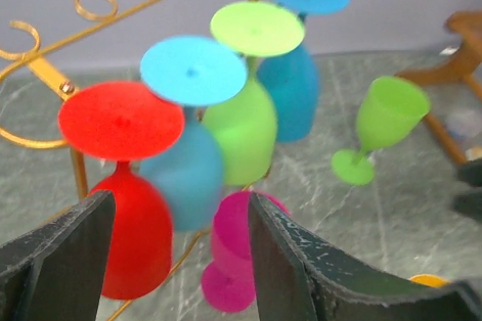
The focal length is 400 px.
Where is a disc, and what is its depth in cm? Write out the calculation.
Pixel: (189, 71)
Endpoints: (140, 71), (246, 71)
Size in pixels = 246 − 140 = 106 px
True size ≈ 7.4 cm
Distance from the camera = focal length × true size / size in pixels = 400 × 7.4 / 106 = 27.9 cm
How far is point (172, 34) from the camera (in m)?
0.767
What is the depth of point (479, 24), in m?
0.725
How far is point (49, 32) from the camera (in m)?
0.712
